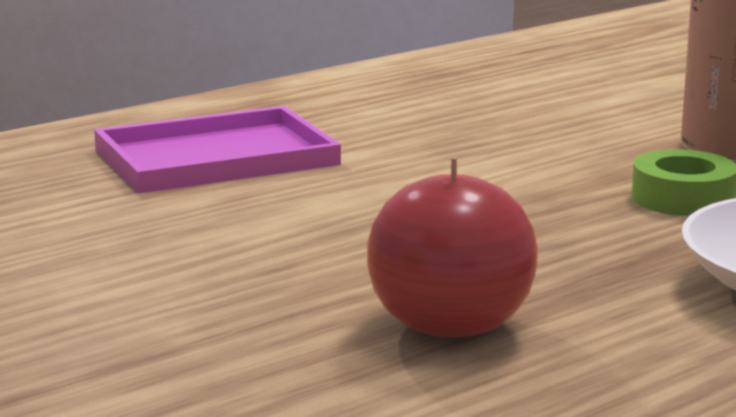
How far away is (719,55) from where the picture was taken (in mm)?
900

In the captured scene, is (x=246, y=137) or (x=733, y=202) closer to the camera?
(x=733, y=202)

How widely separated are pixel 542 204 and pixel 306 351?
0.724ft

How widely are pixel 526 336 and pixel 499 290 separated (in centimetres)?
4.1

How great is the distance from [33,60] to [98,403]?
0.653 m

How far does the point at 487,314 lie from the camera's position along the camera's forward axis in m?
0.668

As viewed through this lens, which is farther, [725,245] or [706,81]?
[706,81]

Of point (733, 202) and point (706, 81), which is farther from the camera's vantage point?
point (706, 81)

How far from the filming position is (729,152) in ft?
2.995

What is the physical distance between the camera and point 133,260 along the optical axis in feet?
2.554

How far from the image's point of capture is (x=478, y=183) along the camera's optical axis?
2.237 ft

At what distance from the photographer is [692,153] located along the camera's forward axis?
0.878 metres

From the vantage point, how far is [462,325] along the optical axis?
671 millimetres

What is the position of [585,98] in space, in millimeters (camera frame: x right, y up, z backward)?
(142, 72, -1050)

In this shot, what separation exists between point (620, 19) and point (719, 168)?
43.0 cm

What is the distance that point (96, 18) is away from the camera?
1.265 metres

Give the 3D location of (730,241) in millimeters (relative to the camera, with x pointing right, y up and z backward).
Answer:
(174, -16, -774)
